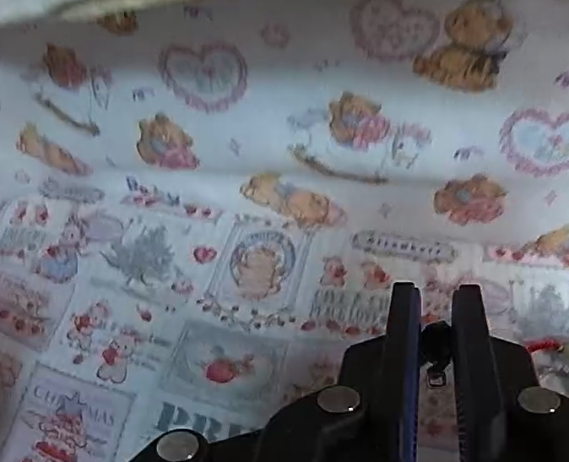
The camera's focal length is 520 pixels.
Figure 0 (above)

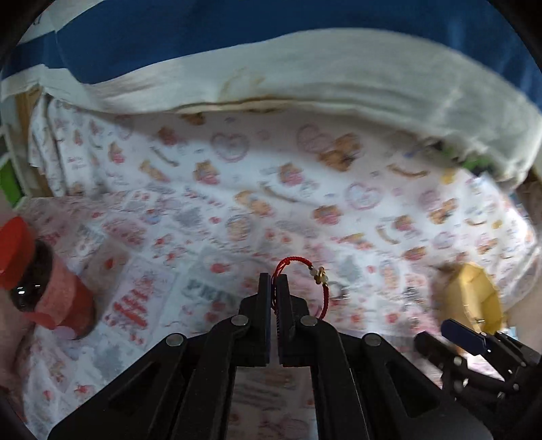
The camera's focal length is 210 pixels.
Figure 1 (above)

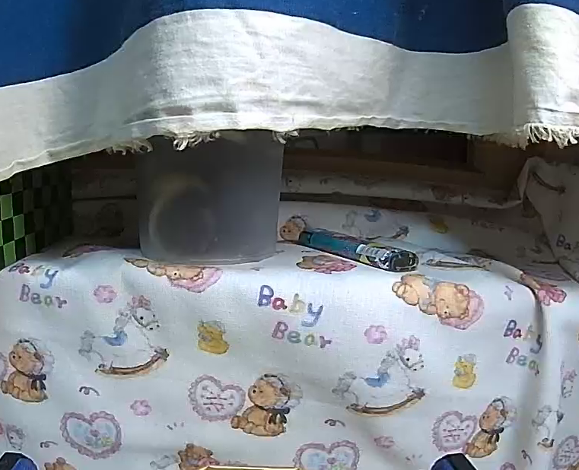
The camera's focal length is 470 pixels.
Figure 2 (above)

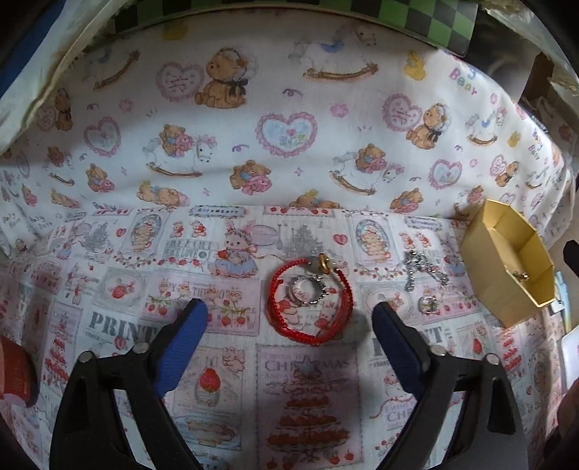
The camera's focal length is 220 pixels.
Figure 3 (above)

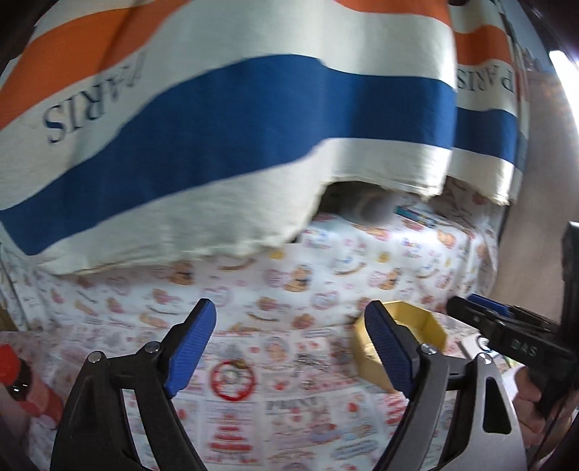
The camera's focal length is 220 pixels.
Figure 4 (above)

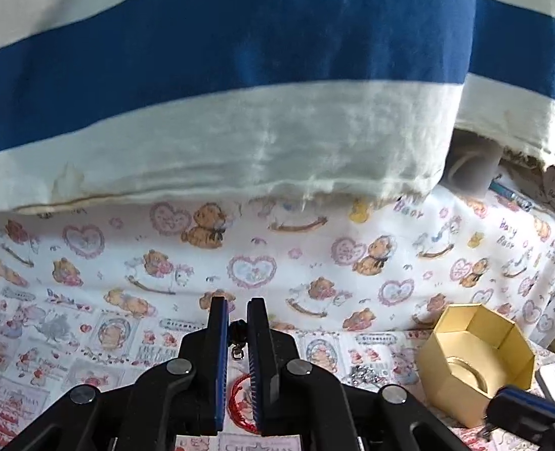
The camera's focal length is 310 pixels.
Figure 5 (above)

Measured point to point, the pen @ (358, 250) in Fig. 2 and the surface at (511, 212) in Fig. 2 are 16.9 centimetres apart.
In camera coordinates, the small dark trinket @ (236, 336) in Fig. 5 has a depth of 11.7 centimetres.
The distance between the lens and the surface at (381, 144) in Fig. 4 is 17.5 centimetres.
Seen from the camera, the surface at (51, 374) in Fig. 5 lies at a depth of 16.1 centimetres.
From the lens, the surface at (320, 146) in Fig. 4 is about 15.1 centimetres away.
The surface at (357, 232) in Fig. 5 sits 22.2 centimetres from the camera.
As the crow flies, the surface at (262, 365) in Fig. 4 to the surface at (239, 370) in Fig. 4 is 2.8 centimetres.
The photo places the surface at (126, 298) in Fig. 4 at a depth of 22.1 centimetres.
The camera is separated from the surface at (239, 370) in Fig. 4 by 21.6 centimetres.
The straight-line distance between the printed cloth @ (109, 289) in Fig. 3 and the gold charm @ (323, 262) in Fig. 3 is 14.4 centimetres.
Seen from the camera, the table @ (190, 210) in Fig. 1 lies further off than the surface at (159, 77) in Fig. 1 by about 11.4 centimetres.
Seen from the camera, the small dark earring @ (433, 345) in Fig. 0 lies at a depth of 11.4 centimetres.
